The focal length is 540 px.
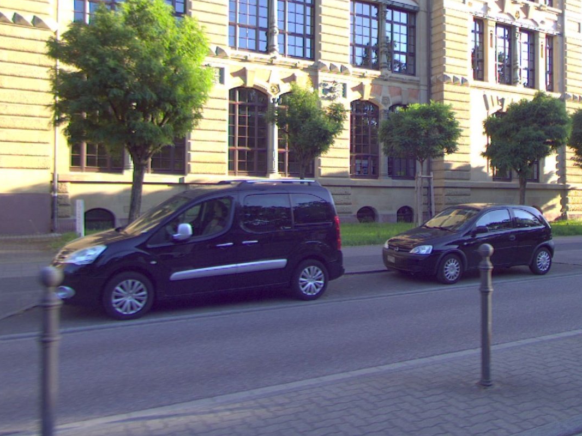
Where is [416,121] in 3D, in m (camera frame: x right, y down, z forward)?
(4.34, -3.17, 18.04)

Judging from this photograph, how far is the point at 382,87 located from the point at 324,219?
17540mm

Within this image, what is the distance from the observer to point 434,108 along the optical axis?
18114 mm

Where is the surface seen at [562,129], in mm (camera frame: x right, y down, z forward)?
(10514, -3250, 19764)

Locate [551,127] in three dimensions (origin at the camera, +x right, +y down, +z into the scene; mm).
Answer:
(10110, -3345, 19911)

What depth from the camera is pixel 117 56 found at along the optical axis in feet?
42.0

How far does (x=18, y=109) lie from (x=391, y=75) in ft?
50.8

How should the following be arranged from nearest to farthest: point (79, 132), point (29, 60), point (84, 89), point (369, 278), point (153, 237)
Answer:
point (153, 237)
point (369, 278)
point (84, 89)
point (79, 132)
point (29, 60)

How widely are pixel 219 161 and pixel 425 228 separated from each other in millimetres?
12558

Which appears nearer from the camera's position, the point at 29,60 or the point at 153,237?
the point at 153,237

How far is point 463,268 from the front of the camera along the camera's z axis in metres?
10.8

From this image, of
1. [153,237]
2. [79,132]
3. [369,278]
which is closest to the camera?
[153,237]

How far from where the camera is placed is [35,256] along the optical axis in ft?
40.3

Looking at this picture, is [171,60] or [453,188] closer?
[171,60]

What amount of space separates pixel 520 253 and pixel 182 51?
372 inches

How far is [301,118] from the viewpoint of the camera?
52.9ft

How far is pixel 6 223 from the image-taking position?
17.9 m

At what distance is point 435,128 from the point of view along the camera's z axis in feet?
62.5

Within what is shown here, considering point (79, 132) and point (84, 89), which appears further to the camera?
point (79, 132)

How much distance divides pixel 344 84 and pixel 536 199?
12609mm

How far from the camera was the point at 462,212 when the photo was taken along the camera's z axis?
466 inches

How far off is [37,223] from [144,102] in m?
6.69

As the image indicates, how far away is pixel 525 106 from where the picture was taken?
2078cm
